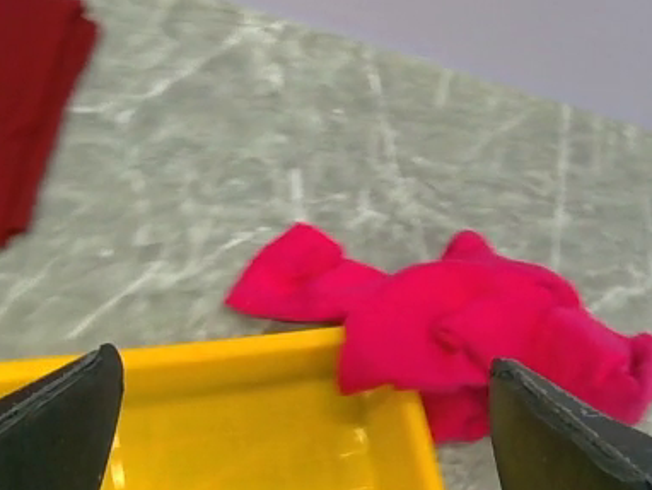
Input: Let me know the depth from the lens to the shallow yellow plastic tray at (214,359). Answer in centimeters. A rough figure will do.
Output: 39
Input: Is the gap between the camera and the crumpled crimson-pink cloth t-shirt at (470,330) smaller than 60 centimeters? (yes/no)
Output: Yes.
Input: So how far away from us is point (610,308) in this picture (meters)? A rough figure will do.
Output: 0.62
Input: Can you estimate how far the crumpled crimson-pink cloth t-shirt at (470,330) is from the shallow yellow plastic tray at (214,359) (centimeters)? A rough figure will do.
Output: 17
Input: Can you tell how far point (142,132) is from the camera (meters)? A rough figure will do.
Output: 0.52
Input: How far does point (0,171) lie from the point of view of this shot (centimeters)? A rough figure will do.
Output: 44
